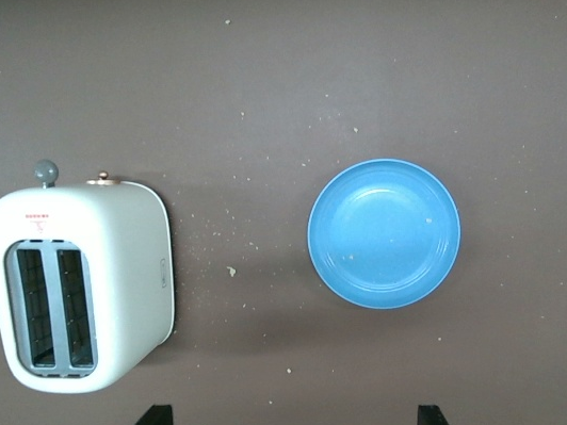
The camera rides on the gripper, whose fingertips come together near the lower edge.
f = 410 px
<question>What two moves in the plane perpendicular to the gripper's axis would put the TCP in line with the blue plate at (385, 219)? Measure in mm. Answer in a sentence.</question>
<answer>Move the gripper 92 millimeters right and 77 millimeters up.</answer>
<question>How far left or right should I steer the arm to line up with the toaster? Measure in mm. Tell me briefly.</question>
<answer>Should be 244 millimeters left.</answer>
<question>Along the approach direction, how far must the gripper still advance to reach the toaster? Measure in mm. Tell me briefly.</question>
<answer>270 millimeters or so.</answer>
